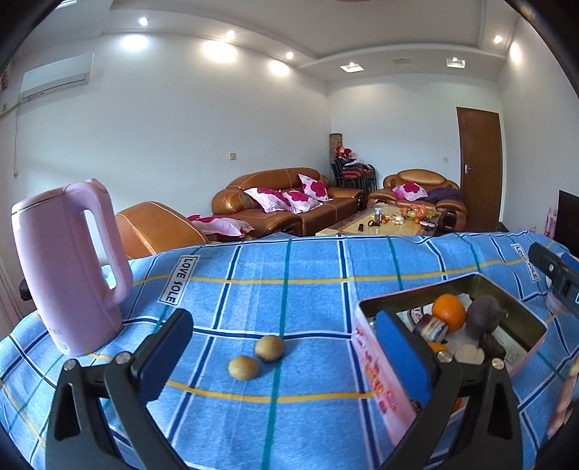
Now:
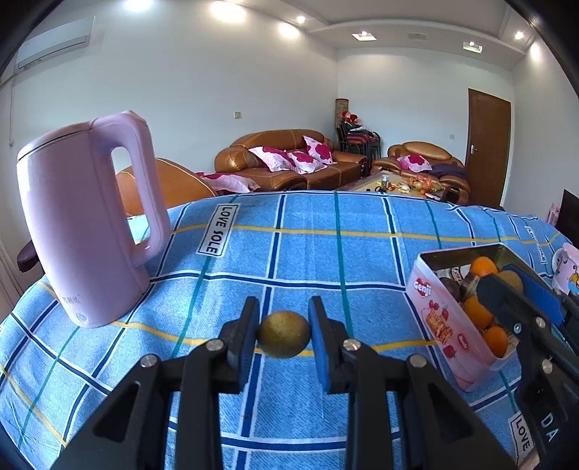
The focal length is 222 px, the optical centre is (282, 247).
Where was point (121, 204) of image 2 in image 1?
[94, 254]
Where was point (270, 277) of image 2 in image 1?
[215, 328]
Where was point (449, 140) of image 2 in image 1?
[443, 163]
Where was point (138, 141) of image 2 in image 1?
[98, 206]
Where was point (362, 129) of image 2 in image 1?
[356, 163]
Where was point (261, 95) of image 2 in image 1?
[255, 135]
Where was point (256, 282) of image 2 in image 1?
[201, 332]
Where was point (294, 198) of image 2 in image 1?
[248, 249]
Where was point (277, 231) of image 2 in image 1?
[227, 282]
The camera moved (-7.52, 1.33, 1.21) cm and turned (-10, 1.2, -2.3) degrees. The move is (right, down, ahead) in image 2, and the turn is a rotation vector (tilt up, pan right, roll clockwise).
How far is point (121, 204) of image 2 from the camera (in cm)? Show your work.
Match in image 1: (94, 254)
Lens distortion: too large to triangulate
Depth ~ 19.7 cm
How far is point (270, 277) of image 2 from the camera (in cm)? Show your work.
Match in image 1: (215, 328)
Lens distortion: too large to triangulate
Depth ~ 23.6 cm
